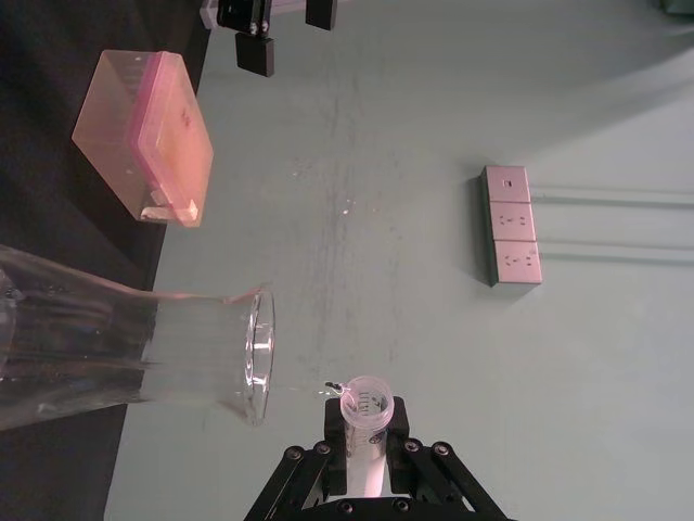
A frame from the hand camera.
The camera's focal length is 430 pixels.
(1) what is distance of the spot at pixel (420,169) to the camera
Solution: Roughly 90.8 centimeters.
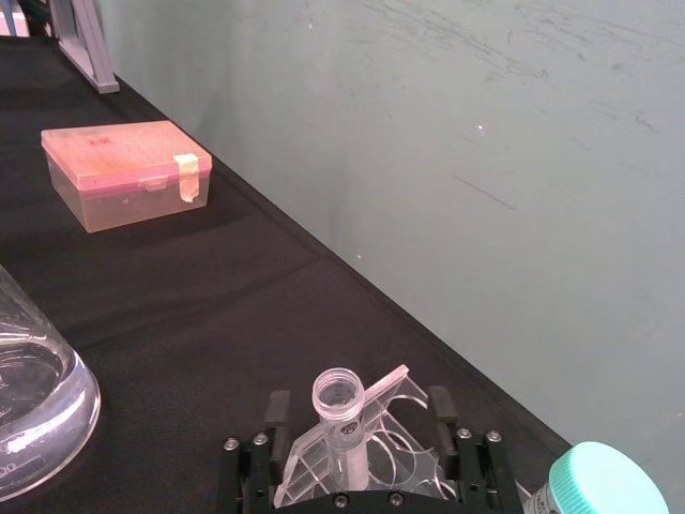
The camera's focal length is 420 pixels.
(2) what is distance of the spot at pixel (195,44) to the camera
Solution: Roughly 105.7 centimeters.
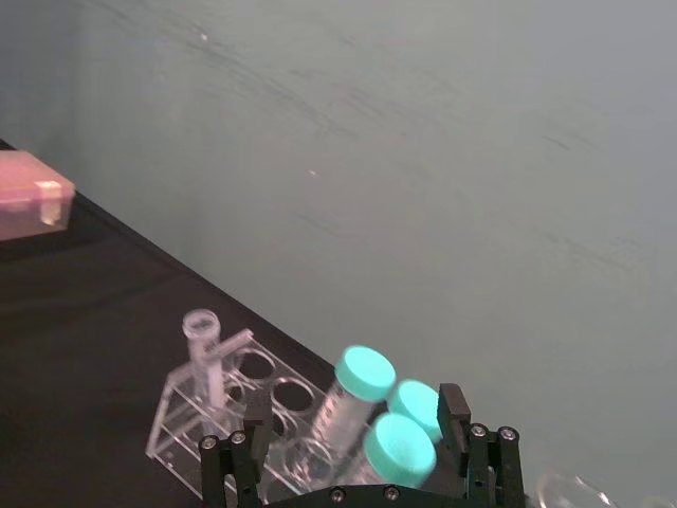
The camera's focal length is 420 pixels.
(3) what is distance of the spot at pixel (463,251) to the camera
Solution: Roughly 69.2 centimeters.
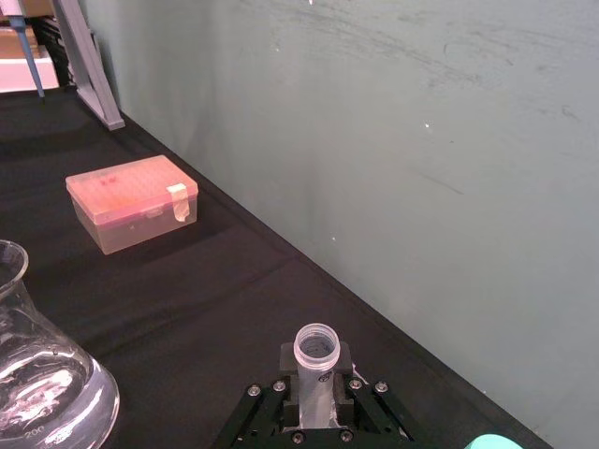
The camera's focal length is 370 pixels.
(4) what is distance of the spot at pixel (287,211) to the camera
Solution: Roughly 101.1 centimeters.
